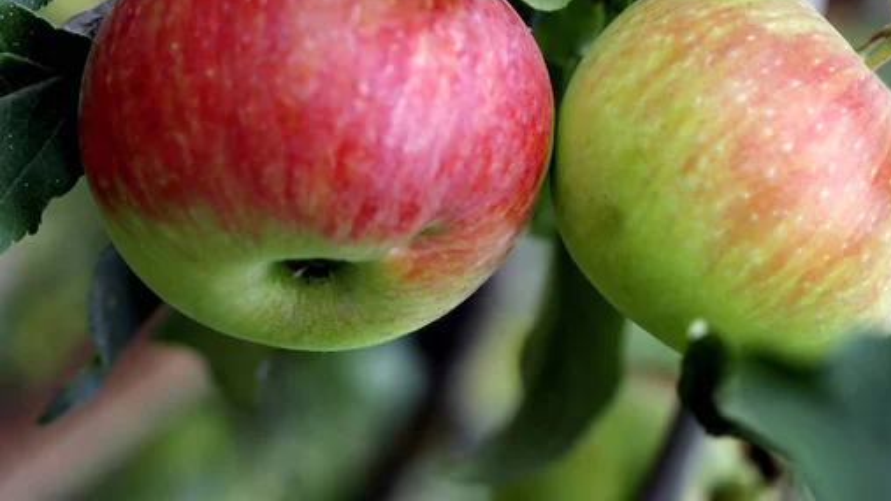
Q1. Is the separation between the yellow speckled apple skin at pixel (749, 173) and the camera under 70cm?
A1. yes

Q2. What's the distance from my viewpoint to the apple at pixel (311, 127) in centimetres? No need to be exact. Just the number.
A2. 25

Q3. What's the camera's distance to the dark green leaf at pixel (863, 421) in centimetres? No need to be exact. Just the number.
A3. 24

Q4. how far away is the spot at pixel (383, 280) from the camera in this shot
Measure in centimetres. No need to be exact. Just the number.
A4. 27

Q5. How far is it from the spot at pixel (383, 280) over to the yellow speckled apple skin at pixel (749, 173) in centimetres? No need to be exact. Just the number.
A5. 6

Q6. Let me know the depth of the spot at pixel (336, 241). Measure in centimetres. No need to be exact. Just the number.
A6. 26

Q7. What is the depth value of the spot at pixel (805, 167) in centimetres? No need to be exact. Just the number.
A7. 28

